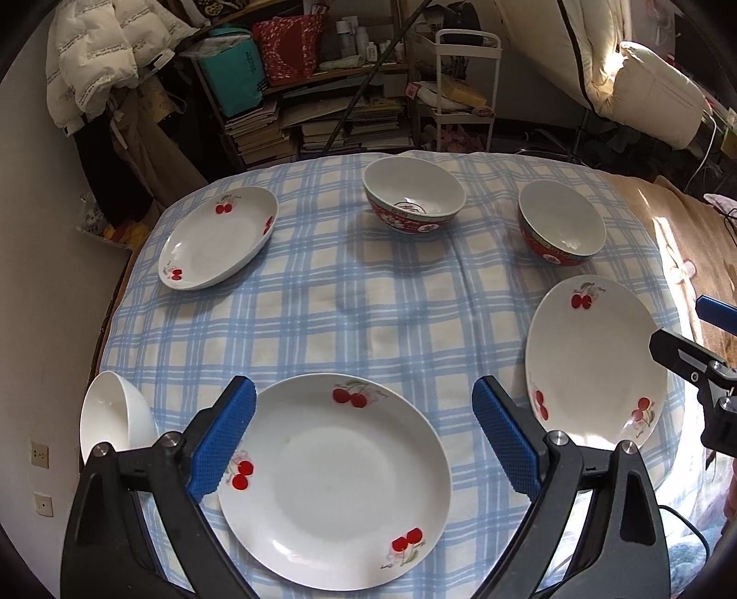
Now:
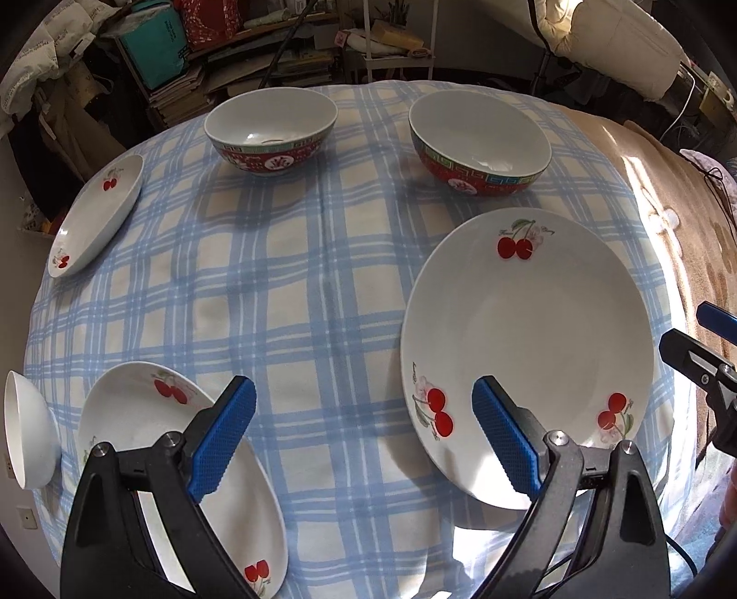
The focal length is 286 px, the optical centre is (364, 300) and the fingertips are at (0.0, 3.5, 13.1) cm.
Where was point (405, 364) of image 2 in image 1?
[528, 375]
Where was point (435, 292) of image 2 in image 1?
[540, 330]
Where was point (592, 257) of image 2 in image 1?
[628, 307]
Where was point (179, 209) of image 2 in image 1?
[330, 249]
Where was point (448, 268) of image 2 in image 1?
[546, 315]
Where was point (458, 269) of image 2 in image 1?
[550, 316]
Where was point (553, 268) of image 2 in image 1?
[604, 315]
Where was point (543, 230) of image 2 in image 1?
[598, 289]
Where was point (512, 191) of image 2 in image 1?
[581, 263]
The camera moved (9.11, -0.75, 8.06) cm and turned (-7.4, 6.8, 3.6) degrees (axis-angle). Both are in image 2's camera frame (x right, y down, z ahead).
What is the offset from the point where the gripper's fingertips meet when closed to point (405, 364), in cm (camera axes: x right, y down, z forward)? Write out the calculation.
Same point in image 1: (528, 375)
Lens distortion: too large to triangulate
Estimated depth ~ 14.0 cm
Right of the camera = (x - centre x) * depth / focal length = (405 - 364) * 14.0 / 286 = 2.0 cm
Down from the camera = (y - centre y) * depth / focal length = (364 - 300) * 14.0 / 286 = 3.1 cm
From the fingertips = (right, down, depth) - fingertips = (2.0, 3.1, 14.0) - (0.0, 3.5, 13.1) = (2.0, -0.4, 0.9) cm
Between the fingers? maybe
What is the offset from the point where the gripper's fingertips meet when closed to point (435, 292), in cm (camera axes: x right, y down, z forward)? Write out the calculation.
Same point in image 1: (540, 330)
Lens distortion: too large to triangulate
Estimated depth ~ 16.0 cm
Right of the camera = (x - centre x) * depth / focal length = (435 - 364) * 16.0 / 286 = 4.0 cm
Down from the camera = (y - centre y) * depth / focal length = (292 - 300) * 16.0 / 286 = -0.4 cm
From the fingertips = (right, down, depth) - fingertips = (4.0, -0.4, 16.0) - (0.0, 3.5, 13.1) = (4.0, -3.9, 2.9) cm
Between the fingers? no
